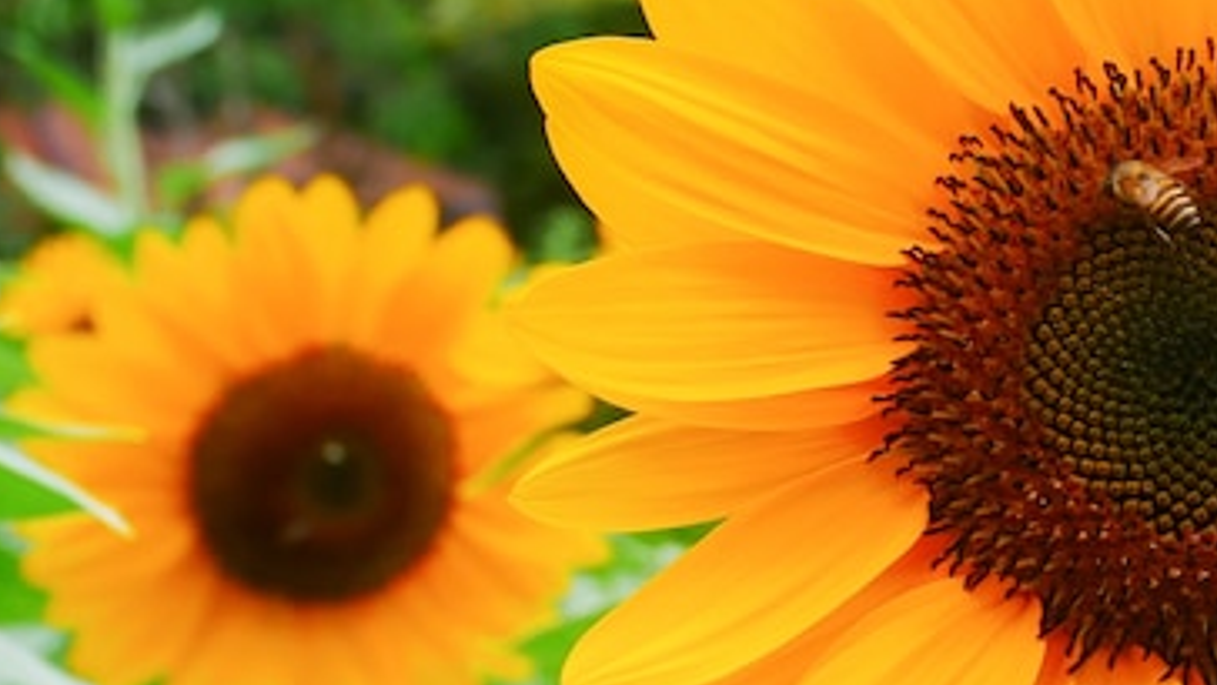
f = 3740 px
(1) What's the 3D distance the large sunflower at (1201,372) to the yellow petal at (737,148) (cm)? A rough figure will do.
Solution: 6cm
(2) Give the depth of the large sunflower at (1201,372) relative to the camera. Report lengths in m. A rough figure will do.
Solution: 0.42m
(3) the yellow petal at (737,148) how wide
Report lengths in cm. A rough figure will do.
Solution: 2cm
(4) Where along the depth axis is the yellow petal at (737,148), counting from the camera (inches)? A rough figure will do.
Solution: 16in
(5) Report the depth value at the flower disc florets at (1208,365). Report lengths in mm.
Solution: 424mm
